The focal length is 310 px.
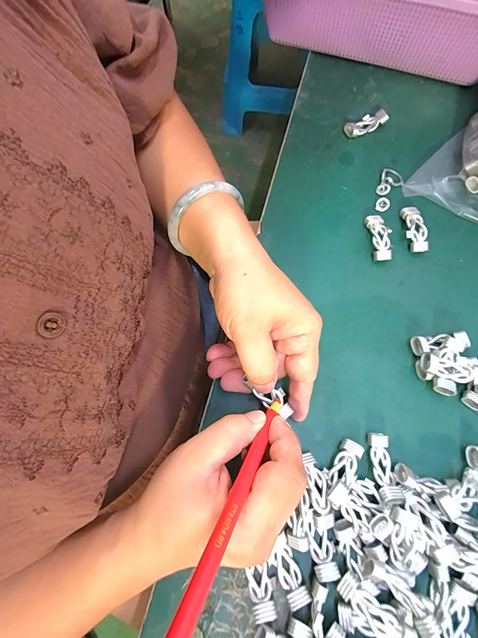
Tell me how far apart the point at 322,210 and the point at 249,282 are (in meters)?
0.151

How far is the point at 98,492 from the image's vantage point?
0.581ft

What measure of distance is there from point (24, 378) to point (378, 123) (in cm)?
38.2

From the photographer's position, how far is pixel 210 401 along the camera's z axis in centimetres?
24.5

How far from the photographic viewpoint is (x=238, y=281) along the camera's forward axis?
0.638 feet

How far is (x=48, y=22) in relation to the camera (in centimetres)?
13.7

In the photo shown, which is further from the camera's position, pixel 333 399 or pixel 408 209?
pixel 408 209

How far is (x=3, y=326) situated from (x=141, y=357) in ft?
0.379

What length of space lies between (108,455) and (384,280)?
0.842ft

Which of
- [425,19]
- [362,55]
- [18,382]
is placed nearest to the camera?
[18,382]

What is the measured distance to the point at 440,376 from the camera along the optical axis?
0.237 meters

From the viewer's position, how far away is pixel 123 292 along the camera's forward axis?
177mm

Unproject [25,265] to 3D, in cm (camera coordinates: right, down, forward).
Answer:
(-9.5, -2.4, 13.4)

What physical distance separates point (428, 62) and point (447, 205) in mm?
170

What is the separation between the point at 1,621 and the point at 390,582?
0.762 feet

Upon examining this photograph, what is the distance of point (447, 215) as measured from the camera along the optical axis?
11.59 inches

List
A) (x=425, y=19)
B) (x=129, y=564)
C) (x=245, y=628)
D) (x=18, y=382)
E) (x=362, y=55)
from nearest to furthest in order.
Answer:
(x=18, y=382)
(x=129, y=564)
(x=245, y=628)
(x=425, y=19)
(x=362, y=55)

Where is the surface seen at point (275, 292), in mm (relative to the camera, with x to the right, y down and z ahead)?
(23, -17, 195)

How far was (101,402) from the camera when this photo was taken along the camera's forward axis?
0.169m

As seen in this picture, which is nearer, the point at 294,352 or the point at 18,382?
the point at 18,382

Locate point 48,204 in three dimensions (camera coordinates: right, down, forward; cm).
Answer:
(-8.8, -5.2, 13.8)

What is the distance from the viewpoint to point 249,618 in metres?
0.203

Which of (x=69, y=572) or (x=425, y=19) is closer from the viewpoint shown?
(x=69, y=572)
